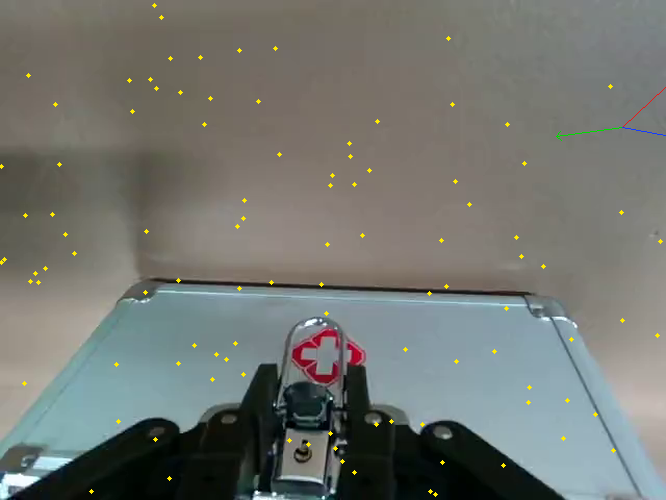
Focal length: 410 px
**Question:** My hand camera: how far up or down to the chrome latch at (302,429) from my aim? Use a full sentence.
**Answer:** In the end effector frame, the vertical misalignment between the approach axis and the chrome latch at (302,429) is 8 millimetres down.

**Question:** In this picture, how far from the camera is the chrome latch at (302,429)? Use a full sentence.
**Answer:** The camera depth at the chrome latch at (302,429) is 141 millimetres.

